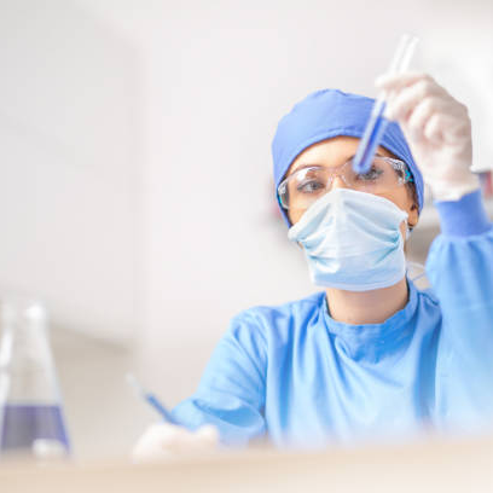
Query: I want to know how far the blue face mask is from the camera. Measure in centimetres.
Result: I'd estimate 122.9 cm.
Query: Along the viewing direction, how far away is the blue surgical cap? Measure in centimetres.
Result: Around 124.7 cm.
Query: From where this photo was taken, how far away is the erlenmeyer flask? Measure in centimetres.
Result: Its depth is about 111.4 cm.
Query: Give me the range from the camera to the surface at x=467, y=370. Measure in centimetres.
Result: Depth: 114.6 cm.
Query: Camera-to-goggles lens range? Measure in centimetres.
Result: Maybe 123.5 cm.
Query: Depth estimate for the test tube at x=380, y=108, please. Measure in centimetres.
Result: Around 114.9 cm.
